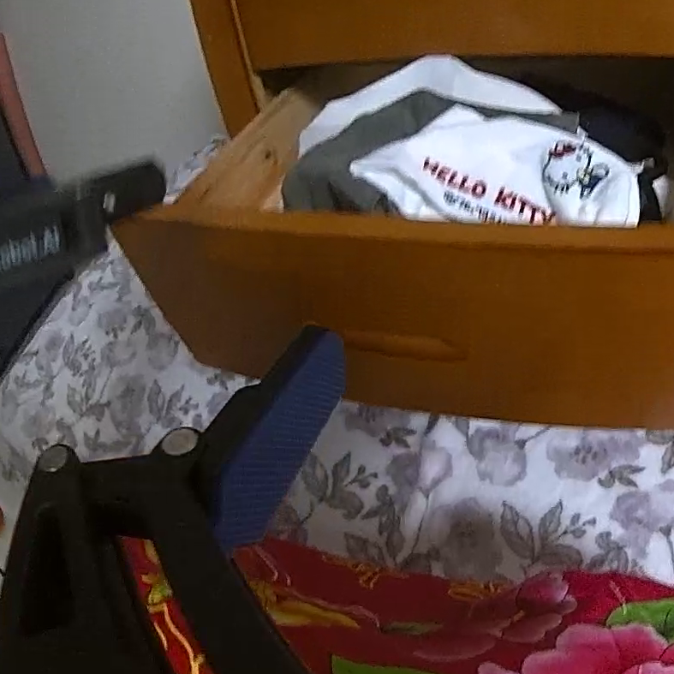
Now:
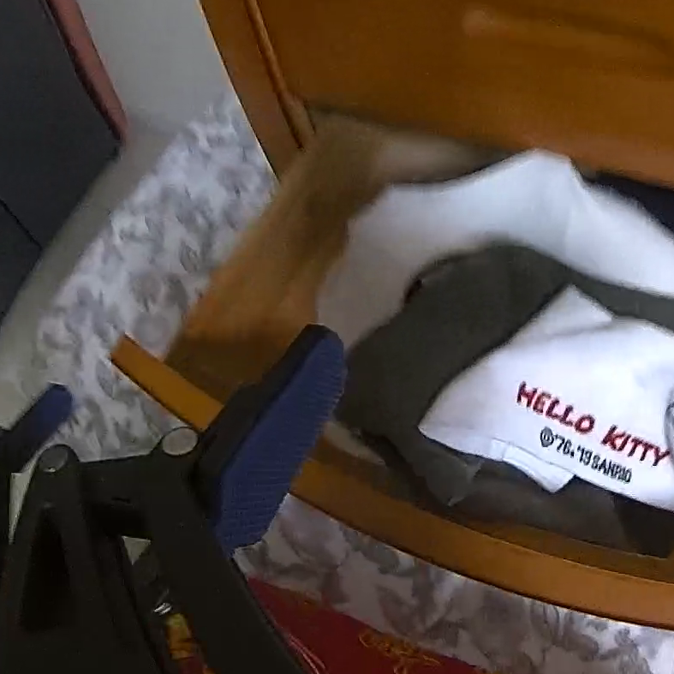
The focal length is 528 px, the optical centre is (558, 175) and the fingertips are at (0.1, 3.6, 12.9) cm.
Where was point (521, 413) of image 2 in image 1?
[428, 181]
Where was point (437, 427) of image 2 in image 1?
[364, 178]
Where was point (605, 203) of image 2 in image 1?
[479, 69]
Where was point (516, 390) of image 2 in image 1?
[422, 163]
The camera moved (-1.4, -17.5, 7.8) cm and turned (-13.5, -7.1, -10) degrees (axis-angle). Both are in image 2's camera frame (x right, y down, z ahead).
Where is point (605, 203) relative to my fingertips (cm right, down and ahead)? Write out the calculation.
In image 1: (479, 69)
Lens distortion: small
Without the rotation = (479, 69) rotated by (13.5, 7.1, 10) degrees = (574, -75)
Shift in y = -75 - 203 = -278 px
Pixels from centre = -75 - 175 = -250 px
Depth = (focal length * move down - pixels from centre * move ahead) / shift = (528 * (-17.5) - (-250) * 7.8) / (-278) = (-9240 - (-1950)) / (-278) = -7290 / (-278) = 26.2 cm
Right of the camera = (x - centre x) * depth / focal length = (605 - 558) * 26.2 / 528 = 2.3 cm
Down from the camera = (y - centre y) * depth / focal length = (203 - 175) * 26.2 / 528 = 1.4 cm
Offset = (right, down, depth) - fingertips = (2.3, 1.4, 26.2) - (0.1, 3.6, 12.9) = (2.2, -2.2, 13.3) cm
Between the fingers? no
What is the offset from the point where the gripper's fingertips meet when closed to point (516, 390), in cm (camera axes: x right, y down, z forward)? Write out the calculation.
In image 1: (422, 163)
Lens distortion: large, but it mostly cancels out here
Without the rotation = (422, 163) rotated by (13.5, 7.1, 10) degrees = (501, 19)
Shift in y = 19 - 390 = -371 px
Pixels from centre = 19 - 175 = -156 px
Depth = (focal length * move down - pixels from centre * move ahead) / shift = (528 * (-17.5) - (-156) * 7.8) / (-371) = (-9240 - (-1216.8)) / (-371) = -8023.2 / (-371) = 21.6 cm
Right of the camera: about -1.8 cm
Down from the camera: about 9.4 cm
Offset = (right, down, depth) - fingertips = (-1.8, 9.4, 21.6) - (0.1, 3.6, 12.9) = (-1.9, 5.8, 8.7) cm
Between the fingers? no
